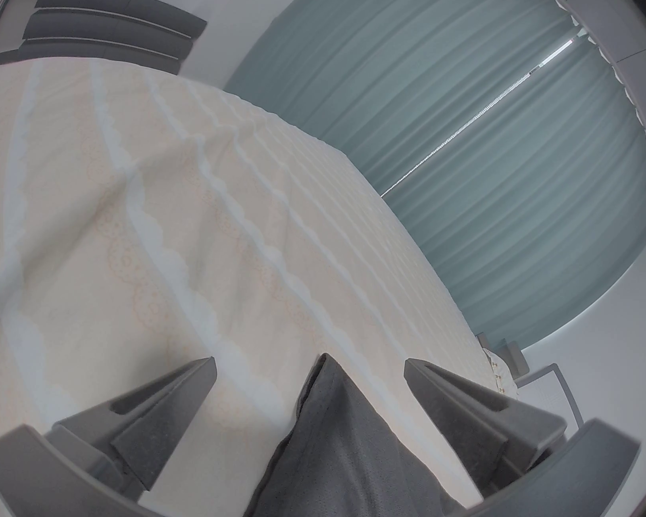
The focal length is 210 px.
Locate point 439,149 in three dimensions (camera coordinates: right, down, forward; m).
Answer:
(0.696, -0.644, 1.051)

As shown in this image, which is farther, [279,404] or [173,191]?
[173,191]

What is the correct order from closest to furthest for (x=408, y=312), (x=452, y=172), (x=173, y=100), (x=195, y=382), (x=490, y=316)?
(x=195, y=382) → (x=173, y=100) → (x=408, y=312) → (x=452, y=172) → (x=490, y=316)

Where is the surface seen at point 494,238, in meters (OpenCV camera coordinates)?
(1.081, -0.132, 1.084)

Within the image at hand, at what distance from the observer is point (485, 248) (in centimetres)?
112.0

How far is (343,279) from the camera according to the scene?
214 mm

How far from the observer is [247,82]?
1.303 meters

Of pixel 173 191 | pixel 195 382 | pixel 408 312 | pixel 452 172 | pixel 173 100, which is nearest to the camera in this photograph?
pixel 195 382

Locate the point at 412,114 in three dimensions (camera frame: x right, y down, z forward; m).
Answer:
(0.546, -0.859, 1.034)

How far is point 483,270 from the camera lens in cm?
116.2

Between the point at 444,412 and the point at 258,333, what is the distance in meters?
0.095

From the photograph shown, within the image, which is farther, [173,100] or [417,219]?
[417,219]

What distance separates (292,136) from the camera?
0.452 metres

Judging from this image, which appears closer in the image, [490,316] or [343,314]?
[343,314]

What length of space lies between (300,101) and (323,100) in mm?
173

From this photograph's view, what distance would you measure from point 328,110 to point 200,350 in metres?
1.515

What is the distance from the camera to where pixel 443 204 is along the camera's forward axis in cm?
114.5

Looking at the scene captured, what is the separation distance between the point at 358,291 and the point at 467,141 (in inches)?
52.15

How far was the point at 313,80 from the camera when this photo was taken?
1.146m

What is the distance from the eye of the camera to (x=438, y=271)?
1.276 m

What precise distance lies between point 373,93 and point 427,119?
14.44 inches

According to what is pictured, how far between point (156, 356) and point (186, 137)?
0.188 metres

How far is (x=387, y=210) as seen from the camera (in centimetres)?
86.7
